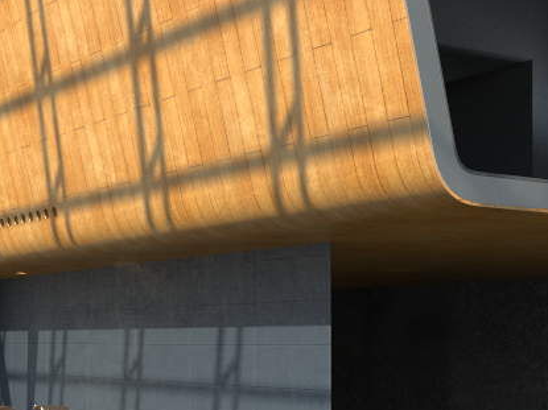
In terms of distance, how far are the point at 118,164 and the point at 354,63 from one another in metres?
4.75

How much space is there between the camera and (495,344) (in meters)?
26.5

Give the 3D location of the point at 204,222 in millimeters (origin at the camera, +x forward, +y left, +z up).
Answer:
(14059, 845, -208)

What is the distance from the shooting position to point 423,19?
36.0 feet

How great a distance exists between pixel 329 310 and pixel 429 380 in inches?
549

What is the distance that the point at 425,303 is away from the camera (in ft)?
93.0

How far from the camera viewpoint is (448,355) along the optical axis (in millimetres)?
27652

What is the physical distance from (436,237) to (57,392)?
9.07 metres

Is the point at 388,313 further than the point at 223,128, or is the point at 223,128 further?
the point at 388,313

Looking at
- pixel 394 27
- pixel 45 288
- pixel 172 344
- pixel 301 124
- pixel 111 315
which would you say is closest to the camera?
pixel 394 27

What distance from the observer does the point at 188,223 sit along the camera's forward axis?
1432cm

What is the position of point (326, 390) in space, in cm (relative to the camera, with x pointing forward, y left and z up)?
(1467, -67, -235)

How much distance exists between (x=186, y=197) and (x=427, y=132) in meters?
4.07

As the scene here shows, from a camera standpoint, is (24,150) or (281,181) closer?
(281,181)

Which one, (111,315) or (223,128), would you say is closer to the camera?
(223,128)

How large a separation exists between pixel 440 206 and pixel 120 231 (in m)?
5.60

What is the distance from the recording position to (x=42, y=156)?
55.3ft

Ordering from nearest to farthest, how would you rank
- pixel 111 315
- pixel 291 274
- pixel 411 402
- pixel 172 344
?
1. pixel 291 274
2. pixel 172 344
3. pixel 111 315
4. pixel 411 402

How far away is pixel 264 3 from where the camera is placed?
40.5 ft

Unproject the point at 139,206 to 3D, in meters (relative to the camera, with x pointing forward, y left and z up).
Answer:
(15.00, 1.74, -0.01)

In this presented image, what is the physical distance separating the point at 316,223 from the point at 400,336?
16.6m

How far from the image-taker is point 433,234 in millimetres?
13866

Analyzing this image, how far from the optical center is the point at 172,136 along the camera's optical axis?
556 inches
